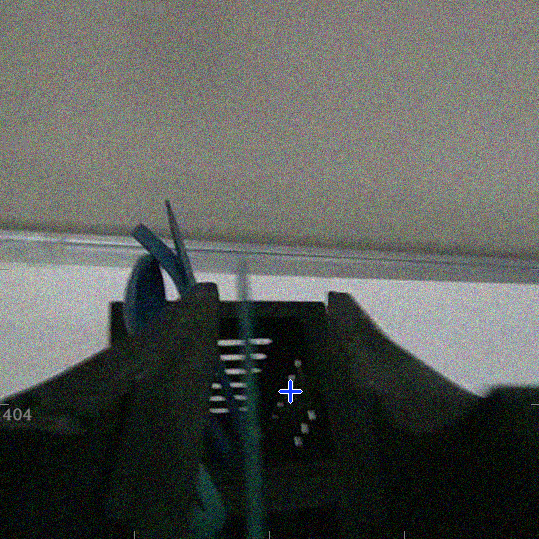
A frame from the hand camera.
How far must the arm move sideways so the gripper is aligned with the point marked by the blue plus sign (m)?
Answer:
0.004 to the right
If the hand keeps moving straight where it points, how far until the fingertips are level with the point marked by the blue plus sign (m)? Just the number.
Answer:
0.049
